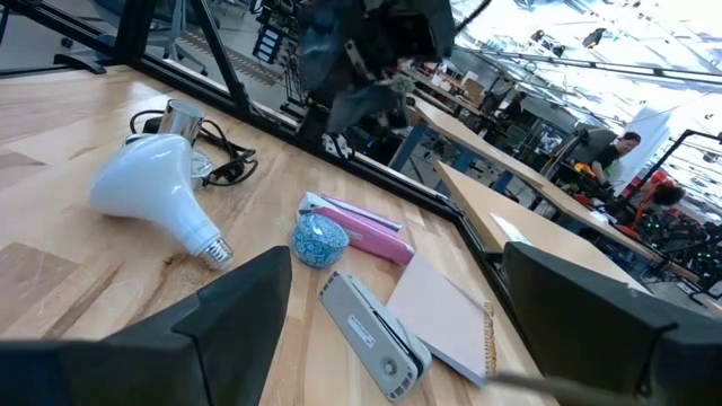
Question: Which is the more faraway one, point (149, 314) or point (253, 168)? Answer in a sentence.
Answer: My answer is point (253, 168).

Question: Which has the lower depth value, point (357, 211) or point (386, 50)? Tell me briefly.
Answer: Going with point (386, 50).

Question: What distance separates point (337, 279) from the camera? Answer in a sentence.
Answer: I'd estimate 36.6 cm.

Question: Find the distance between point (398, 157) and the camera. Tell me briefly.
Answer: About 275.1 cm from the camera.

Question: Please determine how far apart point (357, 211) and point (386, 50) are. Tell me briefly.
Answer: Around 23.1 cm, point to point.

